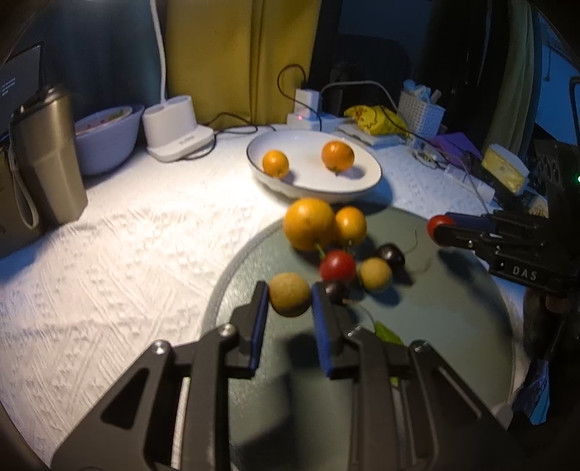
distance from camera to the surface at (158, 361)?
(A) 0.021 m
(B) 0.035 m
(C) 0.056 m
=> C
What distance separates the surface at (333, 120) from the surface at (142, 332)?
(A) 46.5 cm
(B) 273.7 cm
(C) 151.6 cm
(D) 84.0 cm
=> A
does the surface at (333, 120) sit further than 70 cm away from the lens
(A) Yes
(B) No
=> B
